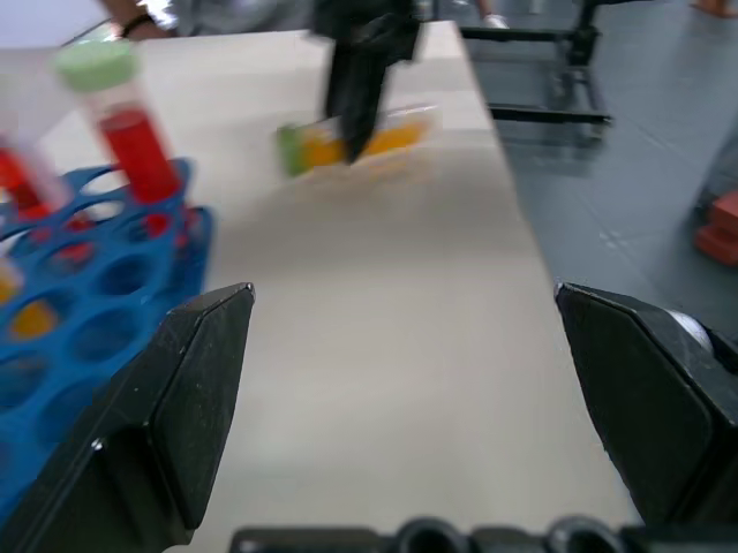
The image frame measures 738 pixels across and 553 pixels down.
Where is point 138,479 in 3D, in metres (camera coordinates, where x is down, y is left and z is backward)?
(0.027, 0.031, -0.060)

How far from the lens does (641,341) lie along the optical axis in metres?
0.07

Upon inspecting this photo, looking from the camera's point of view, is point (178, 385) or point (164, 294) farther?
point (164, 294)

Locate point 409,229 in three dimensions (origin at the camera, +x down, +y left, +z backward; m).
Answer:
(-0.030, -0.026, -0.283)

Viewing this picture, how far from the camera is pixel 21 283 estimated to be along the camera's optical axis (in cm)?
20.1

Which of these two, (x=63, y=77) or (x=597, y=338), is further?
(x=63, y=77)

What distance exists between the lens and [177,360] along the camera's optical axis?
6.6 cm

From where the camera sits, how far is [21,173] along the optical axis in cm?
22.5

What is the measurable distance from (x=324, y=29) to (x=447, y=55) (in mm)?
268

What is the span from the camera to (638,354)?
72 millimetres

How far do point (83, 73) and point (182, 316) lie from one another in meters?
0.18

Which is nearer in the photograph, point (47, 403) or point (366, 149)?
point (47, 403)

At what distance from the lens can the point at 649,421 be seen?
70 mm

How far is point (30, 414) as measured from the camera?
155 mm

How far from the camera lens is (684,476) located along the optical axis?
63 mm

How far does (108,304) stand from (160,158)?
0.09 metres

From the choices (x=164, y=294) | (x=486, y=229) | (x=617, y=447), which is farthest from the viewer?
(x=486, y=229)

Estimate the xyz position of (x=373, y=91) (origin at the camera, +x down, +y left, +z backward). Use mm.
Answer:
(-105, -3, -255)

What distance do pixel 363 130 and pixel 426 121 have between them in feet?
0.23

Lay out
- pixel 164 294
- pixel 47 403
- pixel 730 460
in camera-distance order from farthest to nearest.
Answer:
pixel 164 294, pixel 47 403, pixel 730 460

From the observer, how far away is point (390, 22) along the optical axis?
0.24 metres

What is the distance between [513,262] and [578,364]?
16.9cm

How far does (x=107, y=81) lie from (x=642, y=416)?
0.23 metres
